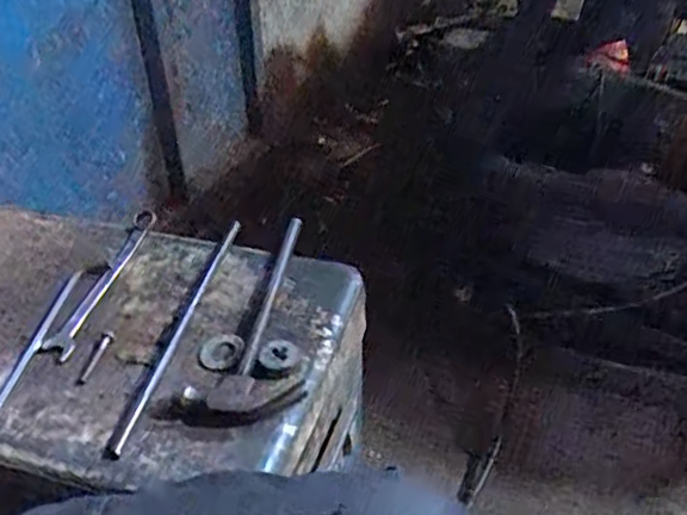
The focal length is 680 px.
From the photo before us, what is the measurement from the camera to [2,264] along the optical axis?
0.783 metres

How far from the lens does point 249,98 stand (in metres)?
1.568

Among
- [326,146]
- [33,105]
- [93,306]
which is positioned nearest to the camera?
[93,306]

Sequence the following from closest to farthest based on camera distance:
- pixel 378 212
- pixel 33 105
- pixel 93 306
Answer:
pixel 93 306 → pixel 33 105 → pixel 378 212

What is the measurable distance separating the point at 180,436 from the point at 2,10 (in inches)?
28.53

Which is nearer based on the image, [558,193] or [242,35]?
[558,193]

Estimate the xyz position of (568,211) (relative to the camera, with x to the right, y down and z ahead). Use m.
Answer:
(0.348, -0.071, 1.050)

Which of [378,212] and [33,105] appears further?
[378,212]

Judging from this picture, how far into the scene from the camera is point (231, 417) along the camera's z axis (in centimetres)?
57.5

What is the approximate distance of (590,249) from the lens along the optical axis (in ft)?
3.585

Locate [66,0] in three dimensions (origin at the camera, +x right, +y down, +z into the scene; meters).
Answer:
(-0.414, -0.384, 1.013)

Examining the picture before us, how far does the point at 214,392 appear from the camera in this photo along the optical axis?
588mm

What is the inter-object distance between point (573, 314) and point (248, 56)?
0.920 metres

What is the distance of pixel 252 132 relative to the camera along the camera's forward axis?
158.9 cm

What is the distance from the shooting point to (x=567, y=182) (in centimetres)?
99.6

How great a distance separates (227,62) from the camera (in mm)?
1528

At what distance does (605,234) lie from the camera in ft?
3.492

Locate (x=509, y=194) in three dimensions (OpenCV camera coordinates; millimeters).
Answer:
(262, -99, 1066)

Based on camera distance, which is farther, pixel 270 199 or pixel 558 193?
pixel 270 199

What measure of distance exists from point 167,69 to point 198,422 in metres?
0.852

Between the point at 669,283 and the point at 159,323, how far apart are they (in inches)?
32.55

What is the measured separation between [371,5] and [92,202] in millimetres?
1201

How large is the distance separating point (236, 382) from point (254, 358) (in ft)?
0.109
